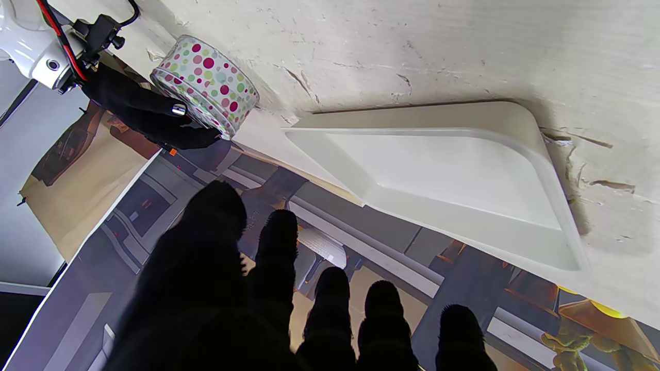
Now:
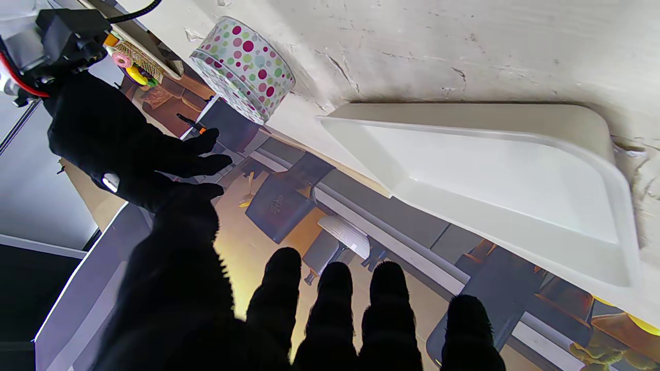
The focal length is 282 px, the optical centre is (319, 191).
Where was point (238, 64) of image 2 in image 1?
[199, 80]
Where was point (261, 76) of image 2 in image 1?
[223, 92]
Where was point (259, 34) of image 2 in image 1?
[219, 51]
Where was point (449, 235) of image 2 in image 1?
[421, 238]
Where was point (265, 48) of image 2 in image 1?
[226, 65]
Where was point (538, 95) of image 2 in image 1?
[474, 95]
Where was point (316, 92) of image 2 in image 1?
[280, 105]
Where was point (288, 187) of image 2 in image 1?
[263, 202]
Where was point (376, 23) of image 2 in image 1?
[324, 35]
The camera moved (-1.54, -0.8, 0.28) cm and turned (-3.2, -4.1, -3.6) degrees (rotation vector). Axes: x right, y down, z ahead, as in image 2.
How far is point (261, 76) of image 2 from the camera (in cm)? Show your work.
In image 1: (223, 92)
Lens distortion: small
Corrected for the turn = (223, 92) rotated by (3.2, 4.1, 3.6) degrees = (250, 71)
Parallax in x = 250 − 261 = -11 px
Pixels from centre = 250 − 319 = -69 px
Depth = (focal length × move right − pixels from centre × move ahead) ÷ parallax = (282 × (-1.54) − (-69) × 0.28) ÷ (-11) = (-434.28 − (-19.32)) ÷ (-11) = -414.96 ÷ (-11) = 37.7 cm
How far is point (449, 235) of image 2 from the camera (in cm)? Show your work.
In image 1: (421, 238)
Lens distortion: small
Corrected for the turn = (421, 238) rotated by (3.2, 4.1, 3.6) degrees = (441, 230)
Parallax in x = 441 − 449 = -8 px, too small to triangulate
Depth ≈ 54.0 cm
